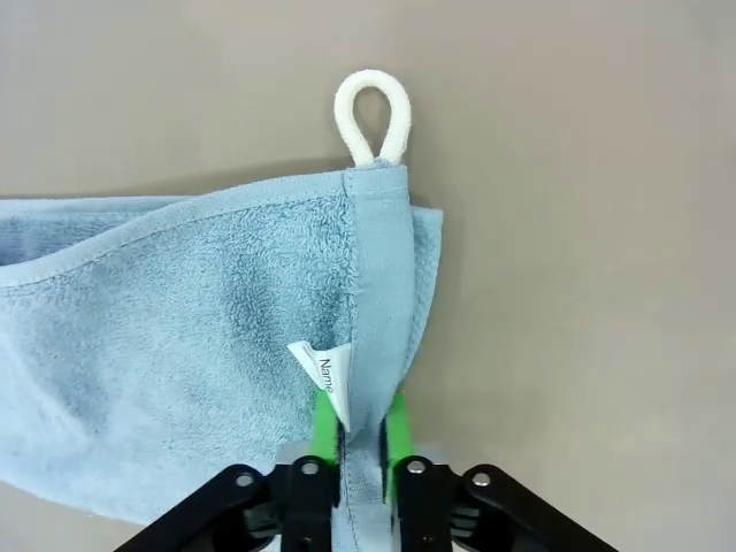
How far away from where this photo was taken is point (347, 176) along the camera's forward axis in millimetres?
120

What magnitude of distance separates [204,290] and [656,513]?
0.281 metres

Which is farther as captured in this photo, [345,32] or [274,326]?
[274,326]

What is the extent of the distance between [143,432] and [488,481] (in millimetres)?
145

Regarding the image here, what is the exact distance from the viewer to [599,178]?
0.124 meters

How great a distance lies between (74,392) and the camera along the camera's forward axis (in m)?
0.150

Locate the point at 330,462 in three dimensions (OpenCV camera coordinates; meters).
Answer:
(-0.010, 0.048, 0.105)

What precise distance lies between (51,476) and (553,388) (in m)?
0.266

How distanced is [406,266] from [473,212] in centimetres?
2.8

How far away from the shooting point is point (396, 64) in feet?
0.374

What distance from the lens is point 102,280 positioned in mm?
133

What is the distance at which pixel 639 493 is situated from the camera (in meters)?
0.179

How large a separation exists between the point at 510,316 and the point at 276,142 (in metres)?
0.098

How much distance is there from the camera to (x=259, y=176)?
127 millimetres

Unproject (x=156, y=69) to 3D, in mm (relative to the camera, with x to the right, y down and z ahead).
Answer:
(-71, -72, 114)

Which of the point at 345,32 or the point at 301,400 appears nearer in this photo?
the point at 345,32

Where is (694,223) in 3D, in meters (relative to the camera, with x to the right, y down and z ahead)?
(0.127, -0.024, 0.127)

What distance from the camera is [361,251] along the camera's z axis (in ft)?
0.412

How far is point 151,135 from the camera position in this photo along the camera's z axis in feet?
0.399
